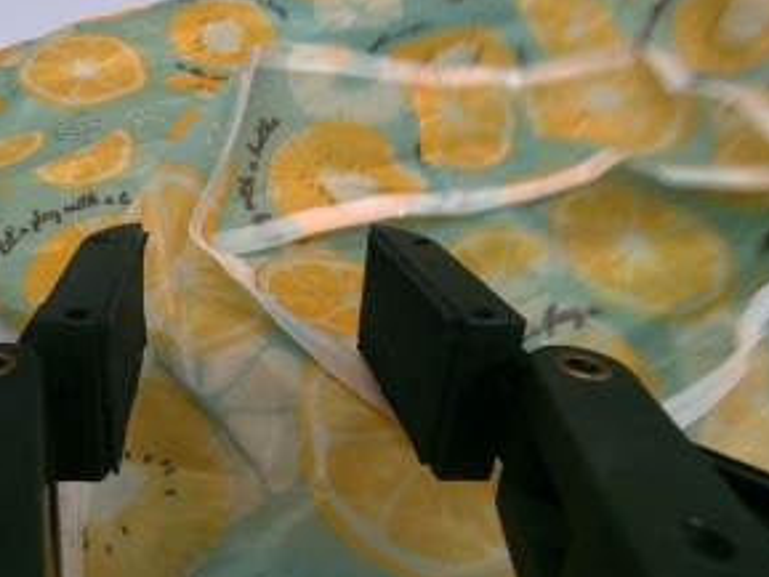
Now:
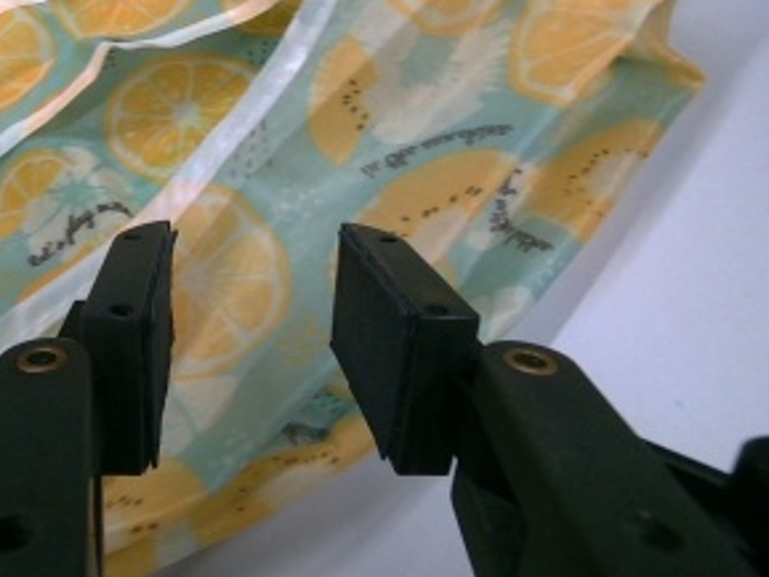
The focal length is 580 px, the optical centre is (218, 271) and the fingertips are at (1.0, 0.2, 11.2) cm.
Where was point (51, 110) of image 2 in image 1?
[531, 191]
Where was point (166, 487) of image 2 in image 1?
out of view
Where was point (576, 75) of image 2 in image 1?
out of view
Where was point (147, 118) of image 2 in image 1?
[592, 232]
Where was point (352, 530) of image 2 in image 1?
out of view
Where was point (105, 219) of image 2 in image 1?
[596, 325]
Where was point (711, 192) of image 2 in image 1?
out of view
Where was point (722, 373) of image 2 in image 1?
out of view
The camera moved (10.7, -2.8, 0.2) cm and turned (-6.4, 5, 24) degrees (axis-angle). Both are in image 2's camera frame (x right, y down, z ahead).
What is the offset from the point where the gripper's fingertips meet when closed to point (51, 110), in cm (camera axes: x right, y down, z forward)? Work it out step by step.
Same point in image 1: (531, 191)
Lens distortion: small
With the camera's turn undone = (531, 191) rotated by (6.4, -5, -24) degrees = (407, 19)
Parallax in x = 407 - 51 = 356 px
Pixels from centre = 407 - 218 = 189 px
Depth = (focal length * move right - pixels from centre * move ahead) / parallax = (580 * 10.7 - 189 * 0.2) / 356 = (6206 - 37.8) / 356 = 6168.2 / 356 = 17.3 cm
Right of the camera = (x - centre x) * depth / focal length = (51 - 218) * 17.3 / 580 = -5.0 cm
Down from the camera = (y - centre y) * depth / focal length = (110 - 271) * 17.3 / 580 = -4.8 cm
Offset = (right, down, depth) - fingertips = (-5.0, -4.8, 17.3) - (1.0, 0.2, 11.2) = (-6.0, -5.0, 6.1) cm
Between the fingers? no
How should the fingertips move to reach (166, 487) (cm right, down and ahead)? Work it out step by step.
Same point in image 1: out of view, so can't triangulate
Depth ≈ 12.9 cm
Right of the camera = (x - centre x) * depth / focal length = (166 - 218) * 12.9 / 580 = -1.2 cm
Down from the camera = (y - centre y) * depth / focal length = (487 - 271) * 12.9 / 580 = 4.8 cm
Offset = (right, down, depth) - fingertips = (-1.2, 4.8, 12.9) - (1.0, 0.2, 11.2) = (-2.2, 4.6, 1.7) cm
Between the fingers? no
